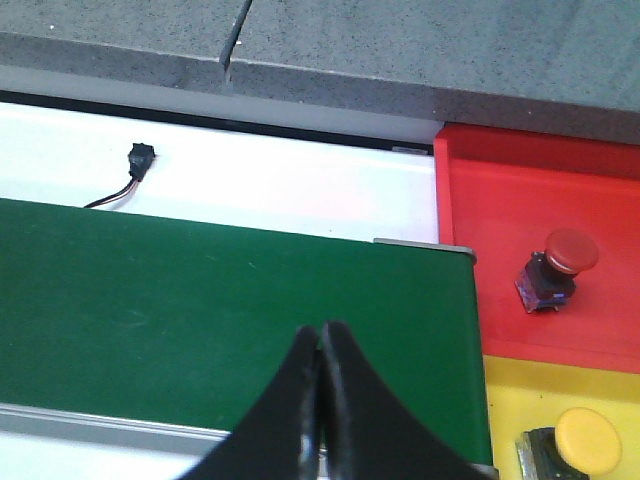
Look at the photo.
For alignment with the red button located at (559, 266), the direction of travel is right.
The end effector points straight at the yellow button located at (580, 444) after shifting 14.8 cm to the right and 14.6 cm down.
The straight-line distance between the gripper tips and the yellow tray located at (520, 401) is 31.8 cm.
Ignoring sideways offset, the green belt is ahead of the fingertips along the gripper's axis by 19.4 cm.
